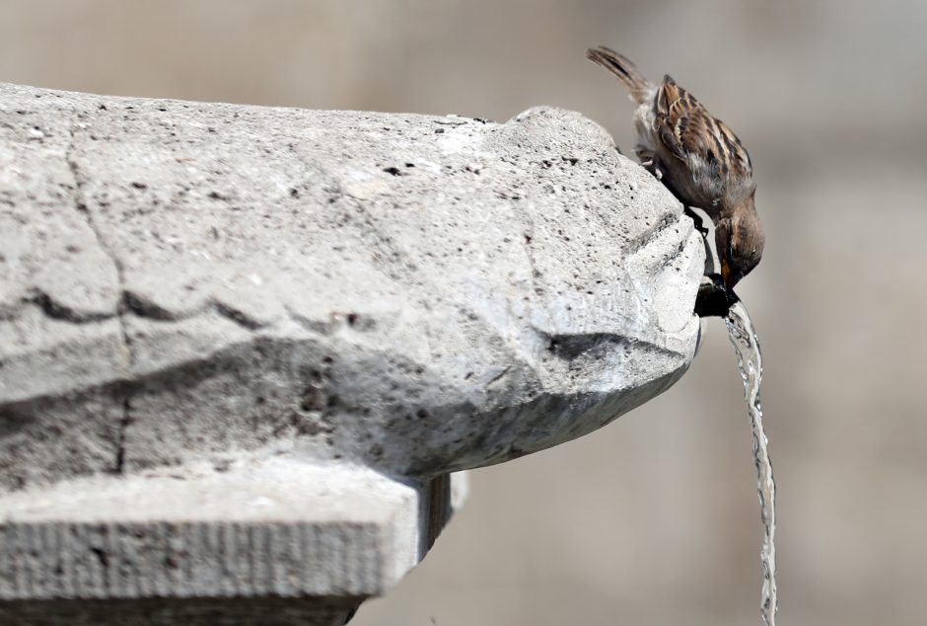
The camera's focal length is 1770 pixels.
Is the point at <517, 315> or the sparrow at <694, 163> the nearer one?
point at <517, 315>

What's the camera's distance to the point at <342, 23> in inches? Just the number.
46.0

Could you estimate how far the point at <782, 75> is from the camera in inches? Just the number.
47.1

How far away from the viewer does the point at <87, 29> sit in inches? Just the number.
44.6

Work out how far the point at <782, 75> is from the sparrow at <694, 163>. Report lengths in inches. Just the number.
11.8

